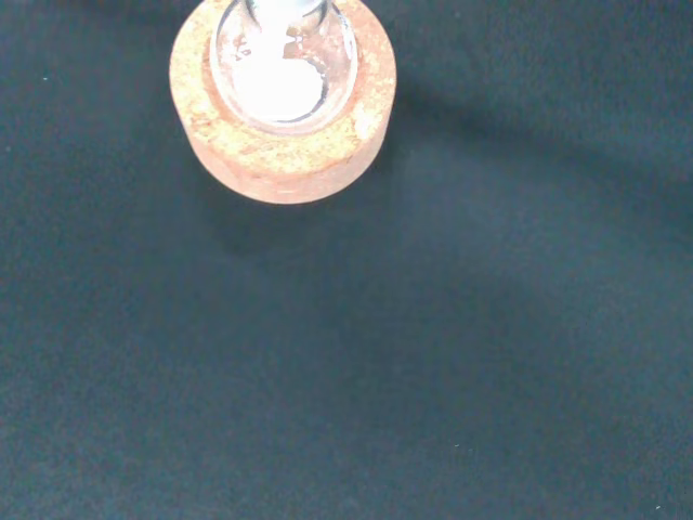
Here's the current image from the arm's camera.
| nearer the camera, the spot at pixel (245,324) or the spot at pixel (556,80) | the spot at pixel (245,324) |
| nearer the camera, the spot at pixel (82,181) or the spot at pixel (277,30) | the spot at pixel (277,30) |
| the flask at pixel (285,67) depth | 216 mm |
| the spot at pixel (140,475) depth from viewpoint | 220 mm |
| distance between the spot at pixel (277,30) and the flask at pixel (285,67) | 15 mm |
